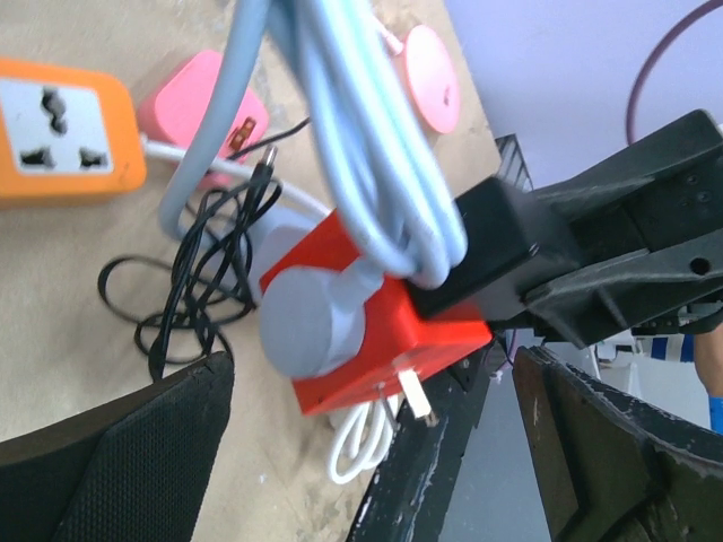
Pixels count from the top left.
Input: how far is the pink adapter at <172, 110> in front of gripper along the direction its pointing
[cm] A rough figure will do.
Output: 14
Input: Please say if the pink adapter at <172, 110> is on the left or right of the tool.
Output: left
